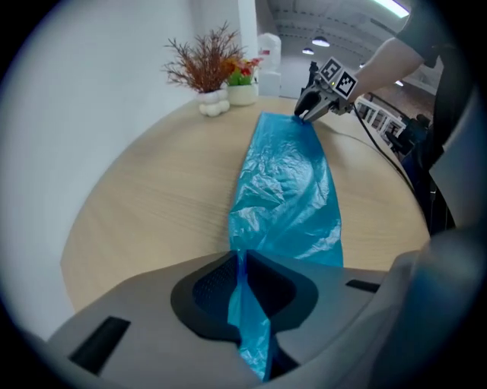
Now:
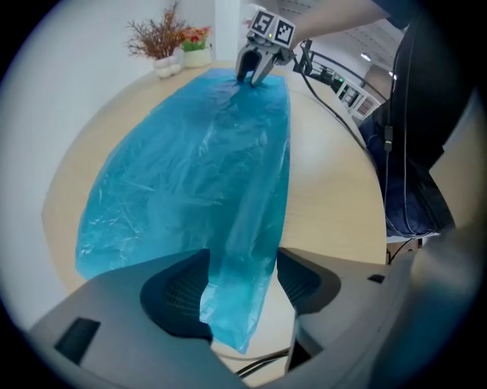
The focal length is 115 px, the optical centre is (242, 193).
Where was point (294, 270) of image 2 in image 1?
on the gripper
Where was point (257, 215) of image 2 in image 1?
moved
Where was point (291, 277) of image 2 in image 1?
on the gripper
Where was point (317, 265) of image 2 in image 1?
on the gripper
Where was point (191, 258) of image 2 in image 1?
on the gripper
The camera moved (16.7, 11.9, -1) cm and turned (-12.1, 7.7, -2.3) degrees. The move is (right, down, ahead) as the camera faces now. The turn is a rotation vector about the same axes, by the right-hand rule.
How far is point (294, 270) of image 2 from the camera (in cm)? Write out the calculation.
Match in image 1: it moves with the camera, so can't triangulate
Estimated depth ~ 6.2 cm
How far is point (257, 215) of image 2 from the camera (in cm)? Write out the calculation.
Match in image 1: it moved, so can't triangulate
Estimated depth ~ 11.0 cm
